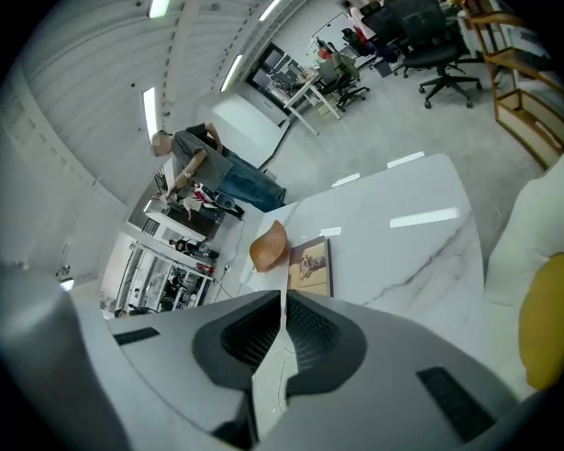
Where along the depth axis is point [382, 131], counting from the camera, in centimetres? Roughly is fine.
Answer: It's roughly 101 cm from the lens.
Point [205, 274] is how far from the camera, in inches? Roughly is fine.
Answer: Around 120 in.
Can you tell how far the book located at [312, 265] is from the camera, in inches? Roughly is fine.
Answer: Its depth is about 16 in.
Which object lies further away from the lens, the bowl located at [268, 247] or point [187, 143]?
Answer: Point [187, 143] is deeper.
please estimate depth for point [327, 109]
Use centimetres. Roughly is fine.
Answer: I'd estimate 227 cm.
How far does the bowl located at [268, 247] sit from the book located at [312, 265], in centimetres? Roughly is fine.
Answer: About 29 cm.
